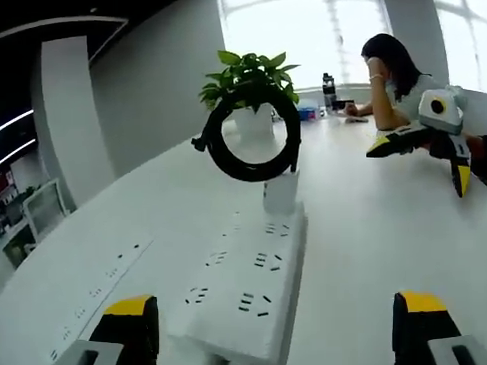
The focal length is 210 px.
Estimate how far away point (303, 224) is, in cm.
26.4
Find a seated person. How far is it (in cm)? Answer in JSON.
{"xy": [387, 74], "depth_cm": 58.8}
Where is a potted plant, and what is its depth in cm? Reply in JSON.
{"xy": [247, 79], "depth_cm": 64.1}
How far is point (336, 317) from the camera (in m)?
0.146
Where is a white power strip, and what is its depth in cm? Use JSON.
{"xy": [247, 284], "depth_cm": 15.3}
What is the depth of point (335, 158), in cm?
44.9
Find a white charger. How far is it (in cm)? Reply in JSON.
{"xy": [281, 192], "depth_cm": 22.9}
